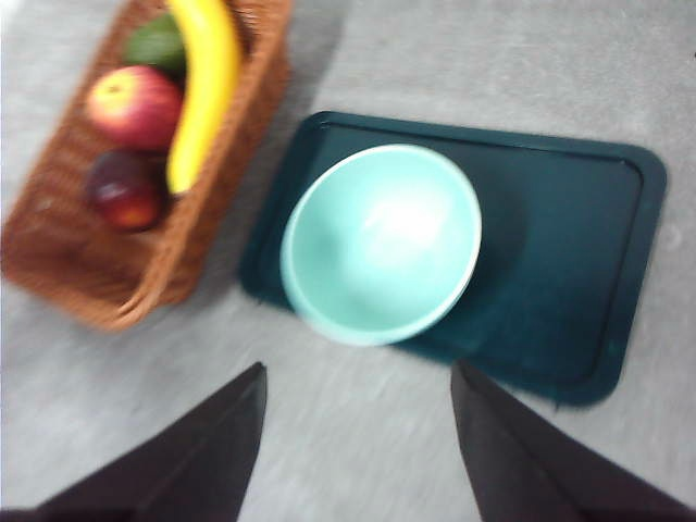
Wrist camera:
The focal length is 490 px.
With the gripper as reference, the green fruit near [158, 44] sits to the left.
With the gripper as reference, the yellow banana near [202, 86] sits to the left.
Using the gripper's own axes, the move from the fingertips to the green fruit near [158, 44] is 16.4 cm to the left, 9.1 cm up and 34.1 cm forward.
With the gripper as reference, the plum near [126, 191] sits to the left.
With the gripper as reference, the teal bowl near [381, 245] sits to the right.
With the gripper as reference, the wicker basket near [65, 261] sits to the left.
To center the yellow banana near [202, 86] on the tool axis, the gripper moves 11.9 cm to the left and 5.9 cm up.
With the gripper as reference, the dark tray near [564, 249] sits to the right.
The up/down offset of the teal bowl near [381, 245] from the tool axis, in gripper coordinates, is 4.3 cm down.
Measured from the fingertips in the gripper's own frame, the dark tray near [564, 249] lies 12.6 cm to the right, 3.1 cm down and 17.7 cm forward.
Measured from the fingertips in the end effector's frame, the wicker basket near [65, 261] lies 25.5 cm to the left, 8.6 cm down and 29.8 cm forward.
